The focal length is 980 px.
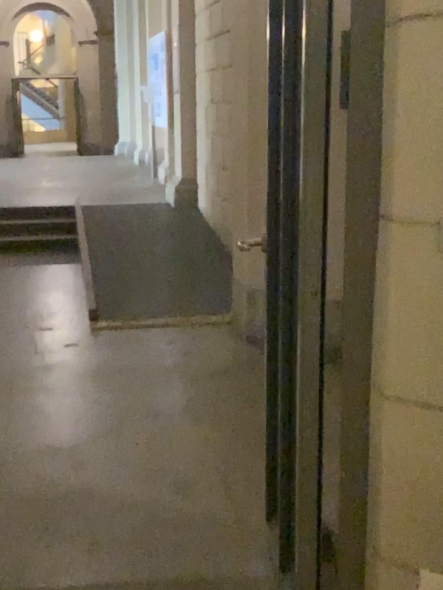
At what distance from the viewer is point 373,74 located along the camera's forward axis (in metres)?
2.14

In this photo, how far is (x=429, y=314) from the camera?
6.96 feet

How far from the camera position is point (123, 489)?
3867 mm

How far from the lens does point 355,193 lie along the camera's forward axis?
2.23 metres

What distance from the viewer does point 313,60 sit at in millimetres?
2311

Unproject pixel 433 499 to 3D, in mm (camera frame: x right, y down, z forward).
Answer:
(470, 452, 2180)

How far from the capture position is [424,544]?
7.26 ft

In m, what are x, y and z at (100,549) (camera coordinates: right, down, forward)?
(-0.42, 0.88, 3.34)

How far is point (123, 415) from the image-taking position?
4736 millimetres

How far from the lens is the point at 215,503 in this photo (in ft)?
12.3

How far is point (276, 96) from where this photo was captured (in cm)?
299
